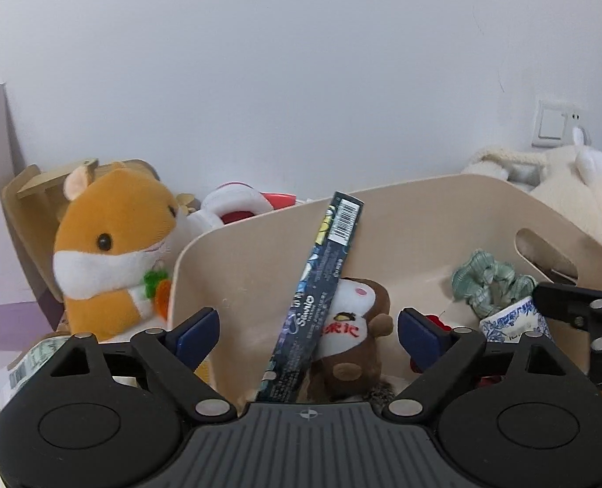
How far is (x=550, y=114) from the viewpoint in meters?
0.406

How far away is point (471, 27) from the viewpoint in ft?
1.056

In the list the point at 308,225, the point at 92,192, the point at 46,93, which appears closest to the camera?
the point at 92,192

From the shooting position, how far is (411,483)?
4.0cm

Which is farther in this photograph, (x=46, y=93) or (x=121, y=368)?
(x=46, y=93)

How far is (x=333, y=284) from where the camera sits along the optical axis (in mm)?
210

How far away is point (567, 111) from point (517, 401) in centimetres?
62.1

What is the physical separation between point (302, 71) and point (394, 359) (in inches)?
12.47

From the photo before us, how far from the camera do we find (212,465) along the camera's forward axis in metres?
0.045

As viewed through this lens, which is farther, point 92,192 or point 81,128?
point 81,128

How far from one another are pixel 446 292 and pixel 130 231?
0.948ft

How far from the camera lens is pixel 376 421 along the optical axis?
2.24 inches

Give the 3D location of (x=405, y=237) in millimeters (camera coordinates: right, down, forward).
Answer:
(97, -6, 293)

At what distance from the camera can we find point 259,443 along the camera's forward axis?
51 mm

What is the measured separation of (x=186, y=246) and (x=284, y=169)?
0.224 m

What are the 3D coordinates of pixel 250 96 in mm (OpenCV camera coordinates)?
(-59, -170, 348)

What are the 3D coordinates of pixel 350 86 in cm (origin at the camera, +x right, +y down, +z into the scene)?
(5.8, -18.9, 35.8)

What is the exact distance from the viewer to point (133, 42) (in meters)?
0.282

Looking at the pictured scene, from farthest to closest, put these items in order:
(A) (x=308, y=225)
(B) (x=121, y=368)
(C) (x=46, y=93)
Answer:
(C) (x=46, y=93), (A) (x=308, y=225), (B) (x=121, y=368)

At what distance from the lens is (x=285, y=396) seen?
0.591 ft

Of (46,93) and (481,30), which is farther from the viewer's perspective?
(481,30)

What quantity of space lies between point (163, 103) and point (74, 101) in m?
0.122

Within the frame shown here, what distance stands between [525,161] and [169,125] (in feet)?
1.442
